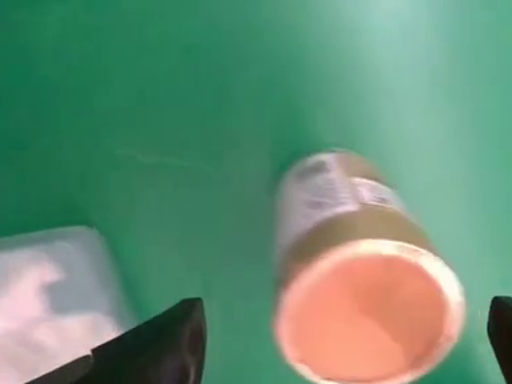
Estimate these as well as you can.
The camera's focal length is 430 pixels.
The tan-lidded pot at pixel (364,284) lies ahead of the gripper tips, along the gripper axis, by 3 centimeters.
